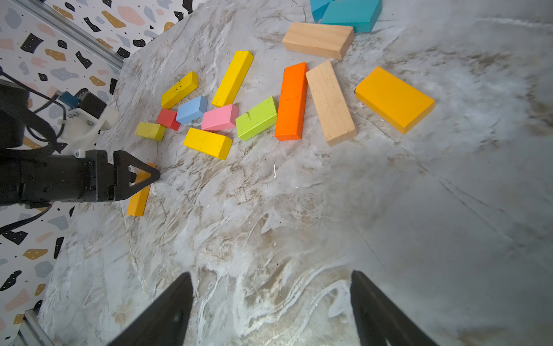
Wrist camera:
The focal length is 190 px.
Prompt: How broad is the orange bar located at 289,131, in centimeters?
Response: Best guess: 3.1cm.

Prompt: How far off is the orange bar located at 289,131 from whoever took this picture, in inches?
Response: 8.5in from the camera.

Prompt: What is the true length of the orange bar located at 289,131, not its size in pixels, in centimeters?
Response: Looks like 9.0cm.

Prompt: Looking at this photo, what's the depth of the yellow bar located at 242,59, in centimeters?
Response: Depth: 29.5cm.

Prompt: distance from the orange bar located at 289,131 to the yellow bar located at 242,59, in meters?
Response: About 0.155m apart.

